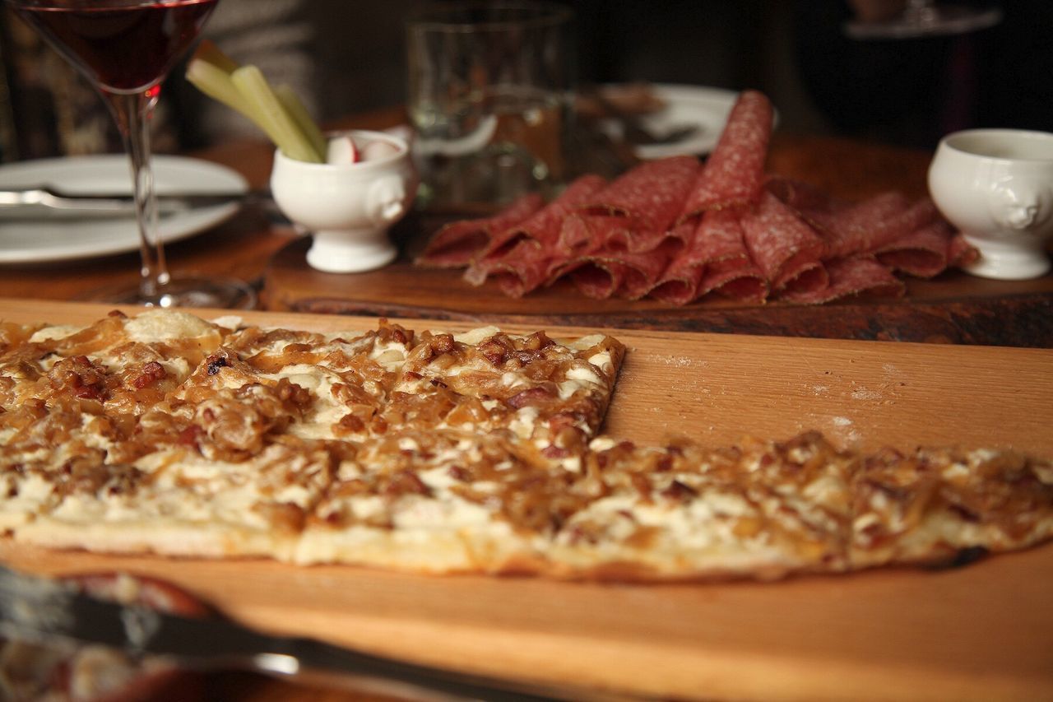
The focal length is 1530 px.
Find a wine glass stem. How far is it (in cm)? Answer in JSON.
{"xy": [142, 183], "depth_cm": 76.0}
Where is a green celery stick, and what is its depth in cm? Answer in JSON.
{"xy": [273, 115], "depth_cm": 76.6}
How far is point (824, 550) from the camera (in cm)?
53.6
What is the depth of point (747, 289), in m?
0.73
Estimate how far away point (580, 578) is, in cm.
53.9
